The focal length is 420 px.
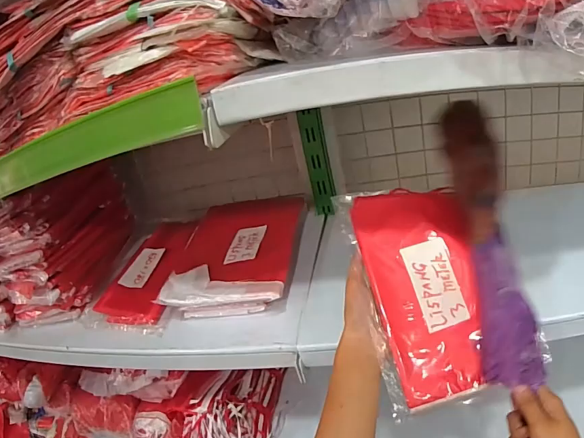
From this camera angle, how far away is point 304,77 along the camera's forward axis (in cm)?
31.4

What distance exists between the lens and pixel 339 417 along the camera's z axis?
377mm

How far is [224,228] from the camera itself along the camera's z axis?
0.706m

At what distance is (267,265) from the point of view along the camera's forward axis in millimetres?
578

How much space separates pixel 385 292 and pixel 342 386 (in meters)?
0.113

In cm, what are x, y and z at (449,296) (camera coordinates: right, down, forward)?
(17.4, 8.8, 43.9)

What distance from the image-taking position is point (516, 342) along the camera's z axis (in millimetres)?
354

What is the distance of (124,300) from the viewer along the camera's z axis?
645mm

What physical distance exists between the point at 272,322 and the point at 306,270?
11.6 centimetres

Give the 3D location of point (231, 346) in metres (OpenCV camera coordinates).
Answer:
(-0.086, 0.161, 0.525)

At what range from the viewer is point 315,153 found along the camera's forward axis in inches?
28.30

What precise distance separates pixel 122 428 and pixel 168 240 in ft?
1.465

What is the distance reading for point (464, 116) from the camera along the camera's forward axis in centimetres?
46.0

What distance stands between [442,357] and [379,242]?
14.6 cm

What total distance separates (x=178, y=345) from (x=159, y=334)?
4.7 cm

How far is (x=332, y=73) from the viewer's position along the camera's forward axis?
12.18 inches

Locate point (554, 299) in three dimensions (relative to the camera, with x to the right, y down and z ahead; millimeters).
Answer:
(309, 101, 424)
